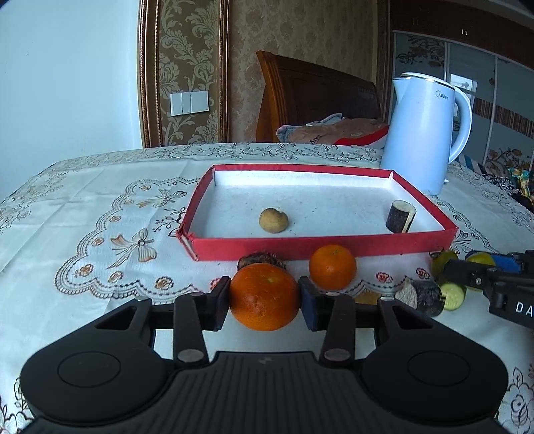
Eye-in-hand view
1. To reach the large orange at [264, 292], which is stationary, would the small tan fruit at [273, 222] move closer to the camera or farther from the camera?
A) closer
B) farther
A
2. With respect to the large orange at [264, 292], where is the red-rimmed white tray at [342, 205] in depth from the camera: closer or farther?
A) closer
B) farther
B
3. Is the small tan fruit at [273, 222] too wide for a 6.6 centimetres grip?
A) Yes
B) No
B
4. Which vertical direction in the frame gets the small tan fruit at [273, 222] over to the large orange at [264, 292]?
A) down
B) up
A
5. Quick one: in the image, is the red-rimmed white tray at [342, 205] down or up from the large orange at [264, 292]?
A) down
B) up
B
